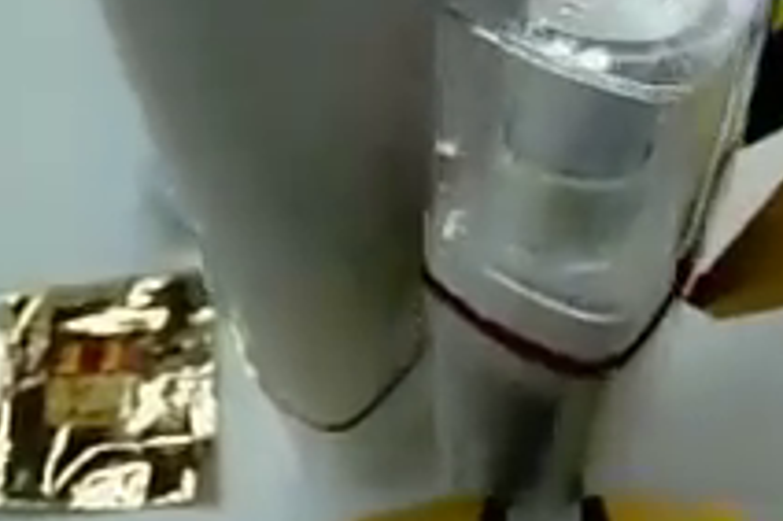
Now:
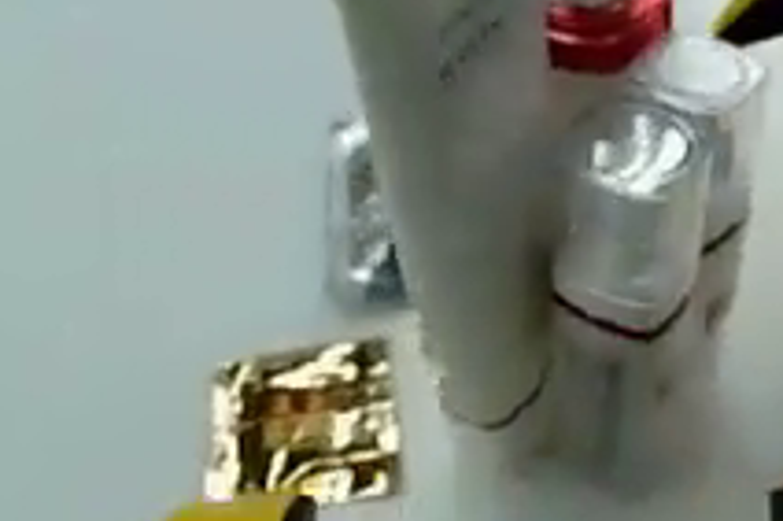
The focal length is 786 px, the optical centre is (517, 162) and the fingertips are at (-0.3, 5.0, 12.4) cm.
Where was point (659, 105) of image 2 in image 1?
out of view
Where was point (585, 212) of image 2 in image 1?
[478, 123]
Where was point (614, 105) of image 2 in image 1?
out of view
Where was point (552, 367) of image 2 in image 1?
[424, 353]
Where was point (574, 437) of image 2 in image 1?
[456, 445]
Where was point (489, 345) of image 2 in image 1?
[317, 313]
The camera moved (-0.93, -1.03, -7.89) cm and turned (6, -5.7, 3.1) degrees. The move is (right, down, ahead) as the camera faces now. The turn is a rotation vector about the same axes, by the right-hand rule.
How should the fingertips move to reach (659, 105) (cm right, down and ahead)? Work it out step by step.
Match in image 1: out of view, so can't triangulate
Depth ≈ 16.9 cm
Right of the camera = (x - centre x) × depth / focal length = (659 - 517) × 16.9 / 786 = 3.1 cm
Down from the camera = (y - centre y) × depth / focal length = (105 - 162) × 16.9 / 786 = -1.2 cm
Offset = (right, down, depth) - fingertips = (3.1, -1.2, 16.9) - (-0.3, 5.0, 12.4) = (3.4, -6.2, 4.5) cm
Between the fingers? no
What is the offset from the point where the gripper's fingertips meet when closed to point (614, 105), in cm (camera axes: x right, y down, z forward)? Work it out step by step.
Match in image 1: out of view, so can't triangulate
Depth ≈ 17.3 cm
Right of the camera = (x - centre x) × depth / focal length = (614 - 517) × 17.3 / 786 = 2.1 cm
Down from the camera = (y - centre y) × depth / focal length = (105 - 162) × 17.3 / 786 = -1.3 cm
Offset = (right, down, depth) - fingertips = (2.1, -1.3, 17.3) - (-0.3, 5.0, 12.4) = (2.4, -6.3, 4.9) cm
Between the fingers? no
